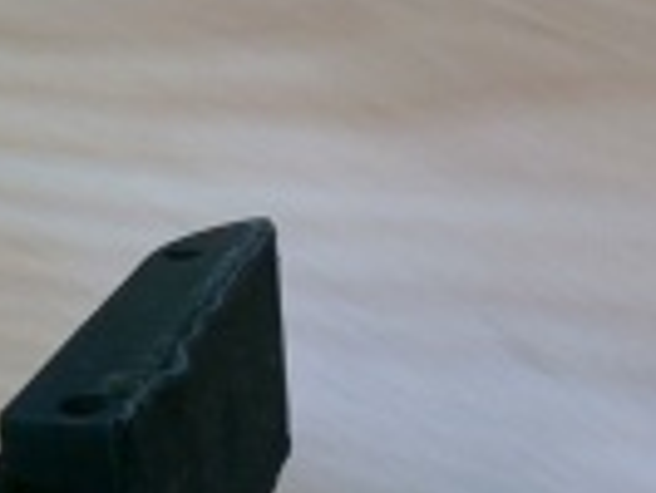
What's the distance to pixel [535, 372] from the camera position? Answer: About 13.3 cm.
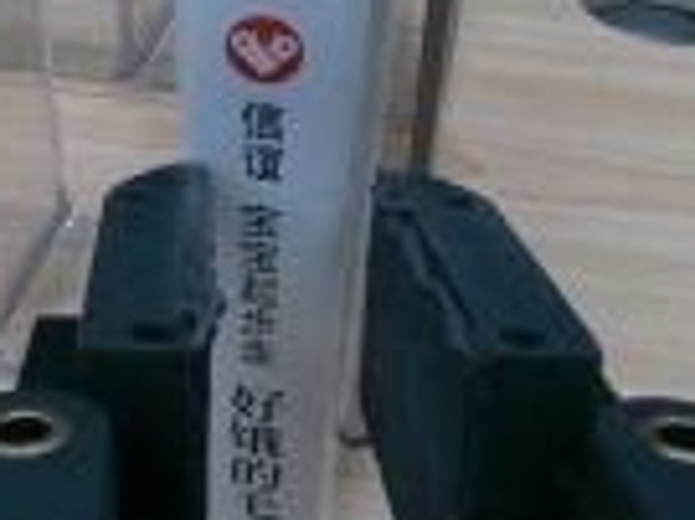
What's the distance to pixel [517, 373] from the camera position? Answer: About 7.7 cm.
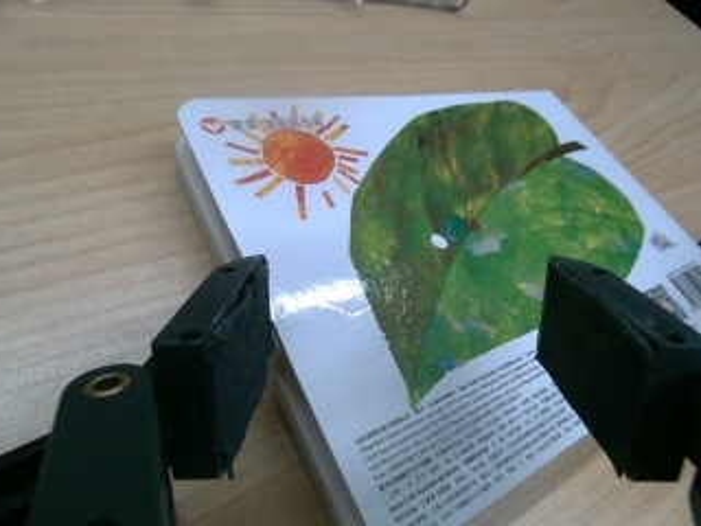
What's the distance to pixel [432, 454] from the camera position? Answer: About 10.8 cm.
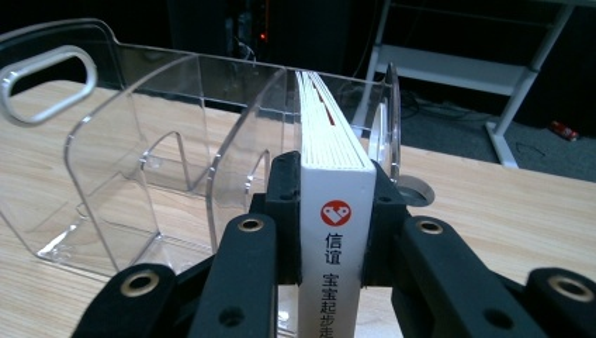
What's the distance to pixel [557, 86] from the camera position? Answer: About 161.6 cm.
